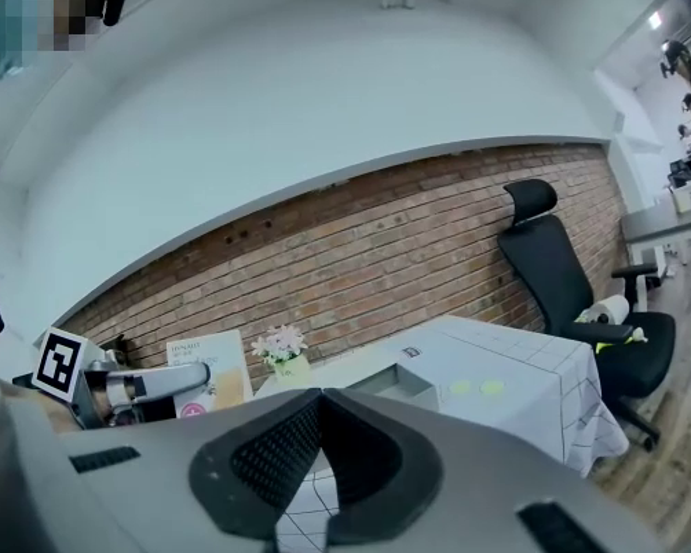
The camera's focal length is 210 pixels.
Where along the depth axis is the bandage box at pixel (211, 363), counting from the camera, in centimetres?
Roughly 18.9 cm
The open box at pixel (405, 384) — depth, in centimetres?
Roughly 40.7 cm
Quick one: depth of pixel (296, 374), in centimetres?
Roughly 66.9 cm
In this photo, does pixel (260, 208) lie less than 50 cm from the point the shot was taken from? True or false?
False
